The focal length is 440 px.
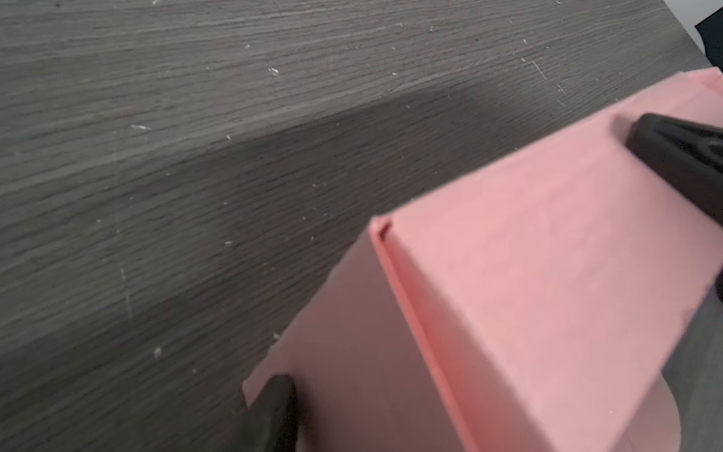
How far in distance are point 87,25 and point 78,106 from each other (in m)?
0.033

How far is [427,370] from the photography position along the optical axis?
0.212 feet

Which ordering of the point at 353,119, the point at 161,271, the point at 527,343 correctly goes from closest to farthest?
the point at 527,343 < the point at 161,271 < the point at 353,119

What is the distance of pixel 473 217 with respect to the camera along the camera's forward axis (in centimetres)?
7.3

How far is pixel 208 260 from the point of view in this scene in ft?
0.498

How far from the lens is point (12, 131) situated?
13.5 centimetres

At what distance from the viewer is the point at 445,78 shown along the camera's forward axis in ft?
0.805

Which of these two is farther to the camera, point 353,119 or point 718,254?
point 353,119

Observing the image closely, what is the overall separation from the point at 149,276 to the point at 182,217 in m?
0.021

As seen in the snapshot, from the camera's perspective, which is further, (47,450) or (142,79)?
(142,79)

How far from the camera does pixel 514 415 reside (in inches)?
2.32

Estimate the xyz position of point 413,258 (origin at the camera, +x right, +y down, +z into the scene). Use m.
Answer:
(0.008, 0.004, 0.065)

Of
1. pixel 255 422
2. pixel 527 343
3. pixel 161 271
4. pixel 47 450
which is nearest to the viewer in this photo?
pixel 527 343

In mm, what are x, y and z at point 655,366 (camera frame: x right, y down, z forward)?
(43, 19, 66)

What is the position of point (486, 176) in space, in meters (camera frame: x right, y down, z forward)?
(0.023, -0.009, 0.080)

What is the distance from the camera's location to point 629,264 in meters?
0.077

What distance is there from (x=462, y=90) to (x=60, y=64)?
0.195 metres

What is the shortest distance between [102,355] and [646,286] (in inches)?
5.29

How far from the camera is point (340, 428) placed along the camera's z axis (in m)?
0.088

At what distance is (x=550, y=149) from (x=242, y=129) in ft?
0.399

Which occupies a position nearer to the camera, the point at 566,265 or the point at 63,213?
the point at 566,265

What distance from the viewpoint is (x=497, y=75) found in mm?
273

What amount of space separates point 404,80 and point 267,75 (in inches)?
3.07
